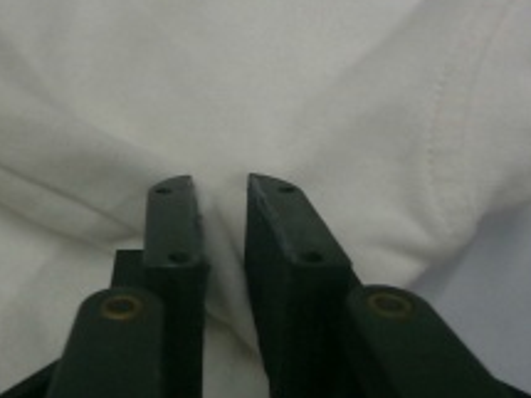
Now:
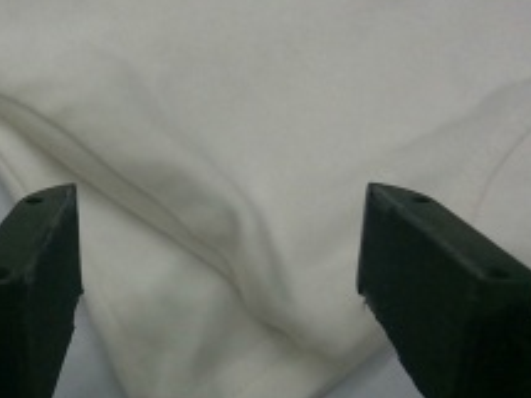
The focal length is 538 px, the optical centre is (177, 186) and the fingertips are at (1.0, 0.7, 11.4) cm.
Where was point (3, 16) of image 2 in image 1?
out of view
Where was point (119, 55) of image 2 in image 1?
out of view
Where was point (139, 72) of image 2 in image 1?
[10, 36]
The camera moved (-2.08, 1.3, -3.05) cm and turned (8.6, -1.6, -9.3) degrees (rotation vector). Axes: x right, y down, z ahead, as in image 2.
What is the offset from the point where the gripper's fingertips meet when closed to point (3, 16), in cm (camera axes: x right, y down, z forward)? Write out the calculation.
In image 1: out of view, so can't triangulate
Estimated depth ~ 15.8 cm
Right of the camera = (x - centre x) * depth / focal length = (3 - 177) * 15.8 / 538 = -5.1 cm
Down from the camera = (y - centre y) * depth / focal length = (16 - 186) * 15.8 / 538 = -5.0 cm
From the fingertips = (right, down, depth) - fingertips = (-5.1, -5.0, 15.8) - (1.0, 0.7, 11.4) = (-6.1, -5.7, 4.4) cm
If I closed now, would that point be between the fingertips? no
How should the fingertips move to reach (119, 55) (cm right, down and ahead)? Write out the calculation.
In image 1: out of view, so can't triangulate
Estimated depth ~ 15.8 cm
Right of the camera = (x - centre x) * depth / focal length = (119 - 177) * 15.8 / 538 = -1.7 cm
Down from the camera = (y - centre y) * depth / focal length = (55 - 186) * 15.8 / 538 = -3.8 cm
From the fingertips = (right, down, depth) - fingertips = (-1.7, -3.8, 15.8) - (1.0, 0.7, 11.4) = (-2.7, -4.5, 4.4) cm
If I closed now, would that point be between the fingertips? no
